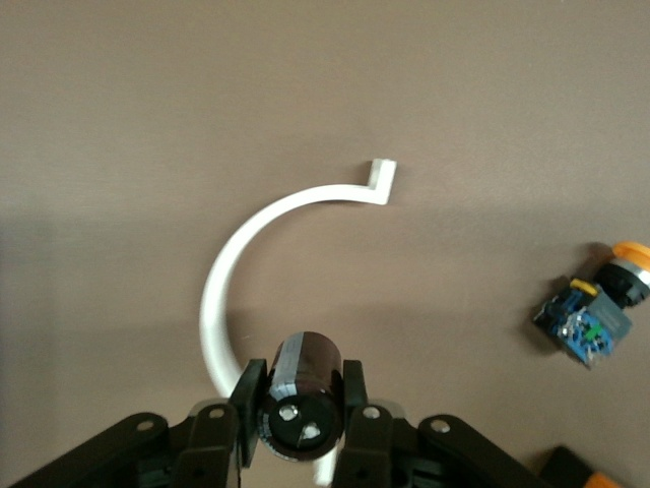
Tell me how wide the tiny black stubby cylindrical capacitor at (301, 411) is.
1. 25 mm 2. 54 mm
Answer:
1
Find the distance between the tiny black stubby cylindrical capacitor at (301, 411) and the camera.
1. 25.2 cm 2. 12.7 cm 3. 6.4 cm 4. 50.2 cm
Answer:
2
